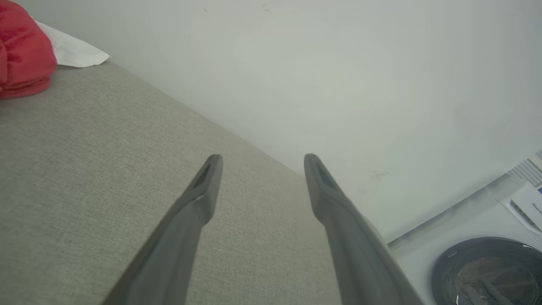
### By how much does the camera's distance to the spot at pixel (152, 140) exceed its distance to the spot at pixel (38, 237)?
The spot at pixel (152, 140) is farther by 14.2 centimetres.

### Range to the spot at pixel (357, 79)?
Roughly 62.0 centimetres.

### In terms of distance to the camera, which is greater: the spot at pixel (87, 59) or the spot at pixel (329, 29)?
The spot at pixel (329, 29) is more distant.

### Measure the straight-line distance from the spot at pixel (329, 29) to the spot at pixel (378, 69).
approx 19.6 centimetres

### I'm trying to figure out if the spot at pixel (378, 69) or the spot at pixel (63, 95) is closer to the camera. Which?
It looks like the spot at pixel (63, 95) is nearer.

### Based on this photo, what's the distance between the spot at pixel (38, 237) and the spot at pixel (152, 140)?
Estimated: 16.1 centimetres.

### Distance from the spot at pixel (87, 59) to the spot at pixel (63, 95)?
About 11.8 centimetres, straight-line.

